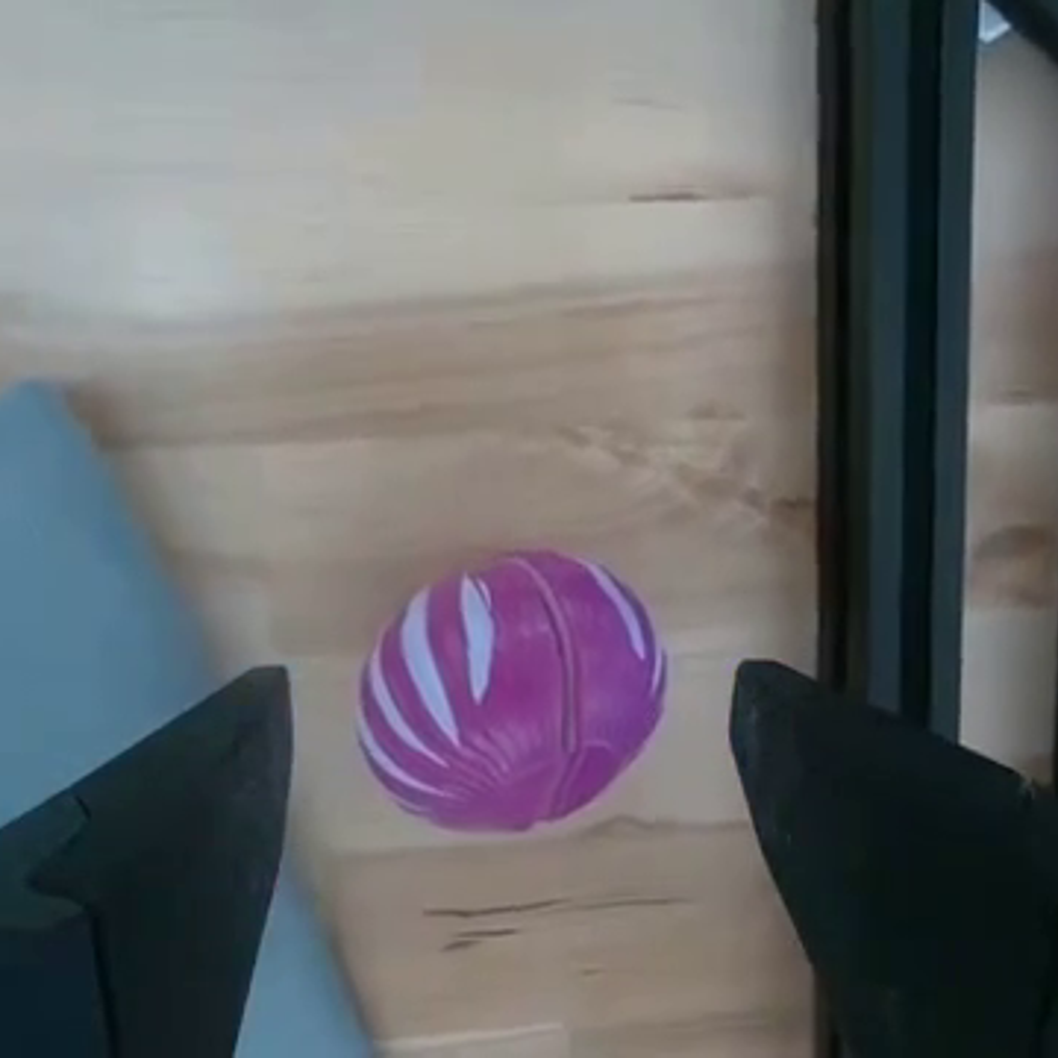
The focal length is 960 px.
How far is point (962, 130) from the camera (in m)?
0.168
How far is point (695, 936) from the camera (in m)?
0.207
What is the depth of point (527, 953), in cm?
20.6
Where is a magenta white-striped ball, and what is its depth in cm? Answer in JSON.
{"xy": [515, 674], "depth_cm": 14.9}
